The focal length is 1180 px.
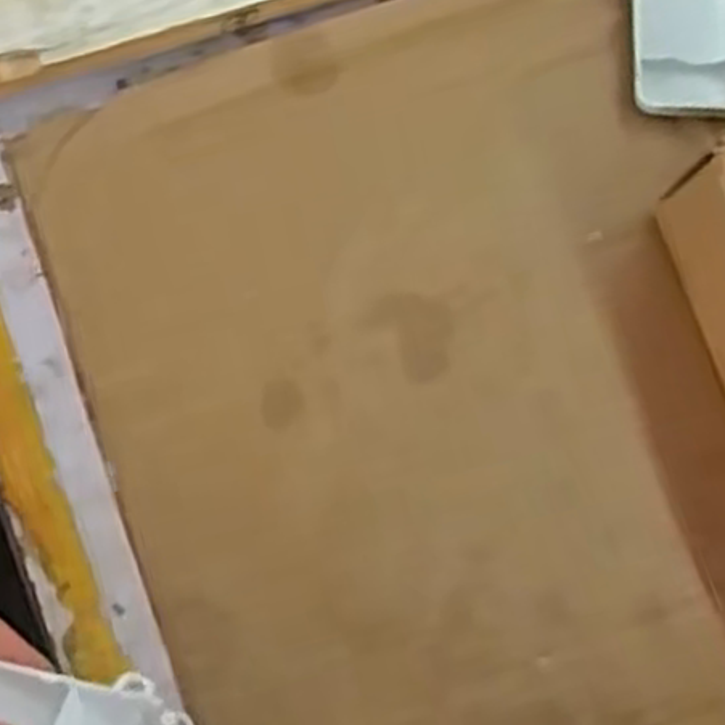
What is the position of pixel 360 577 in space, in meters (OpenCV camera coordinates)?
(-0.001, 0.068, 0.379)

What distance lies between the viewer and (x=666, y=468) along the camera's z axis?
0.395m

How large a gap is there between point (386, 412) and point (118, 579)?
103mm

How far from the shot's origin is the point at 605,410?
39.8cm

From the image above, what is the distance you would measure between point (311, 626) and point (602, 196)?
17.4 centimetres

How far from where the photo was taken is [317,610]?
14.86 inches

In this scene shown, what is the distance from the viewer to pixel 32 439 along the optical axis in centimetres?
38.9

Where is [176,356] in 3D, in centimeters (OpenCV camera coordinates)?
(-6.3, -0.2, 39.2)

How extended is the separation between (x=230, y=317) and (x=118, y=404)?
4.8 cm

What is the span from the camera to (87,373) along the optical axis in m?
0.392

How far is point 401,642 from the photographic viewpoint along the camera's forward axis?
37.8 cm

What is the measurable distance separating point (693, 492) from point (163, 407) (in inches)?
6.82

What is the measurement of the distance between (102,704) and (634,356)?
0.202 meters

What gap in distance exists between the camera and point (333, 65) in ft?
1.367

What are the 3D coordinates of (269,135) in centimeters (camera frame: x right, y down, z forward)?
(-3.3, -8.0, 41.2)

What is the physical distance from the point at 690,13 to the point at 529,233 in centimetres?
9.5

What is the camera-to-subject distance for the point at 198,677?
374 mm

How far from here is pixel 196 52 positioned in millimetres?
417
